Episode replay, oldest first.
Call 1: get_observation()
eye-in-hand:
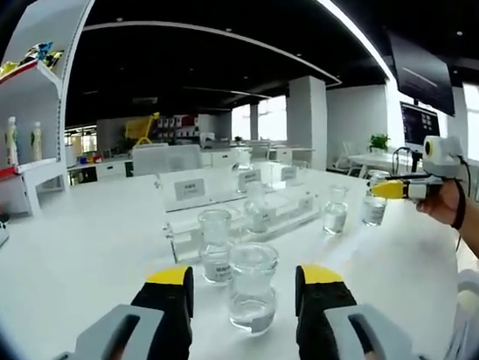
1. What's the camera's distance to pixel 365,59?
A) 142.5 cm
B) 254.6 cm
B
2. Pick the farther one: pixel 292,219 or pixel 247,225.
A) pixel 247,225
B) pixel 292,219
B
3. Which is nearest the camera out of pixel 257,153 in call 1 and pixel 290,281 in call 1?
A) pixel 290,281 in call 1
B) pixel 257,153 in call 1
A
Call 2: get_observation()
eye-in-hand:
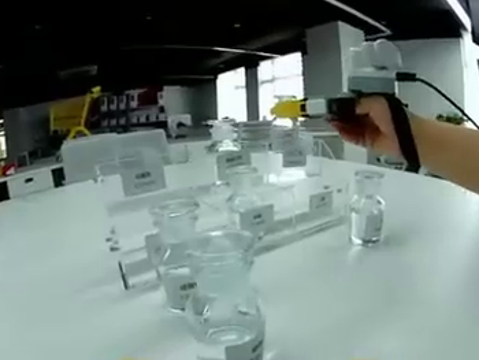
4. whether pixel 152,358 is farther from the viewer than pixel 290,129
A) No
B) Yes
A
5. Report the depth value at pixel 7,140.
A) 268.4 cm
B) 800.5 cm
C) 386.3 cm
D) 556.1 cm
C
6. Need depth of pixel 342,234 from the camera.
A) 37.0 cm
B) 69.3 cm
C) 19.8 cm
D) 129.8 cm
A
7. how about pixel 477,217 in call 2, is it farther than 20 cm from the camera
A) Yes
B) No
A
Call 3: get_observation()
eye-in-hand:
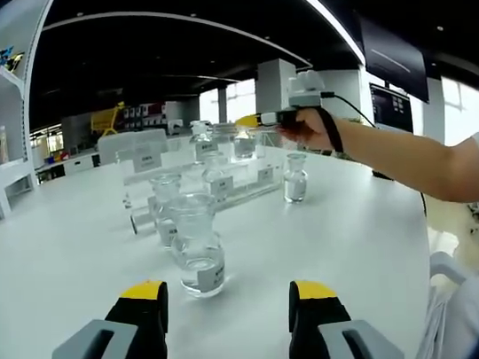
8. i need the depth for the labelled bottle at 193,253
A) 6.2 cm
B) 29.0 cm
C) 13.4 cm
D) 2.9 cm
C
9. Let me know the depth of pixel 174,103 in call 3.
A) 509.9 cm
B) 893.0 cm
A
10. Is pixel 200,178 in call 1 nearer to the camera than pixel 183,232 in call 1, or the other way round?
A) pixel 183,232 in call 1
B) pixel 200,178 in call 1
A
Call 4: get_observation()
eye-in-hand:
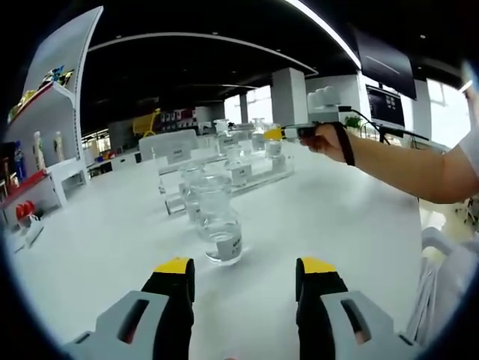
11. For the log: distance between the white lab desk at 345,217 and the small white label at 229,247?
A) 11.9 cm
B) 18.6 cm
B
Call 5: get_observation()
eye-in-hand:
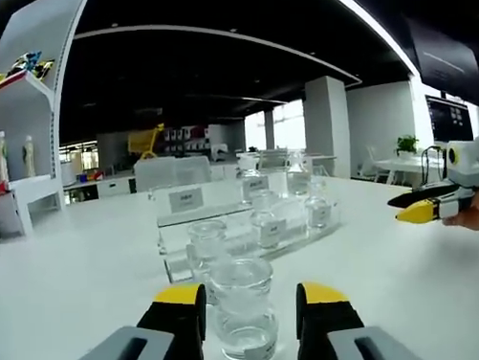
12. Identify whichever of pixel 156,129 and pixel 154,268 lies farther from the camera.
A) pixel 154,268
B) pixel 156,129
B
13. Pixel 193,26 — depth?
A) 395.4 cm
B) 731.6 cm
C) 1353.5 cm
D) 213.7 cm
D
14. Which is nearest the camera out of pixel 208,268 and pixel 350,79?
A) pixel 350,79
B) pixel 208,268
B
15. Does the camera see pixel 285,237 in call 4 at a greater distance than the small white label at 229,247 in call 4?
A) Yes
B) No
A
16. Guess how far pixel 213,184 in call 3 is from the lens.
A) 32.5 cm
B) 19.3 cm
A
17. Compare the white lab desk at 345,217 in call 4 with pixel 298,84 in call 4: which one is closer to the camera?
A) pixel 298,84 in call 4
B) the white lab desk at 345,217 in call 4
B
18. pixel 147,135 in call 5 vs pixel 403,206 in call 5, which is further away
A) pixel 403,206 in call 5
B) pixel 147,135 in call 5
B
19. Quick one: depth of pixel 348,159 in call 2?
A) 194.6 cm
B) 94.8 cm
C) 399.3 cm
C
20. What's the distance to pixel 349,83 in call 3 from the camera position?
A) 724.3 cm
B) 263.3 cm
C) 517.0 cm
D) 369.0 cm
D
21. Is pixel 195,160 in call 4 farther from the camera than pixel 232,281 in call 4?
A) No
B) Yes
B
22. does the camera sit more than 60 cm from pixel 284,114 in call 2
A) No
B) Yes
A
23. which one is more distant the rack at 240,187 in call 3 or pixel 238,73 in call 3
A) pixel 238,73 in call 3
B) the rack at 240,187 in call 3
A
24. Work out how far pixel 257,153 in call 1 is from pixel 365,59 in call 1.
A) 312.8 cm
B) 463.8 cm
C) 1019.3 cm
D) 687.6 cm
A
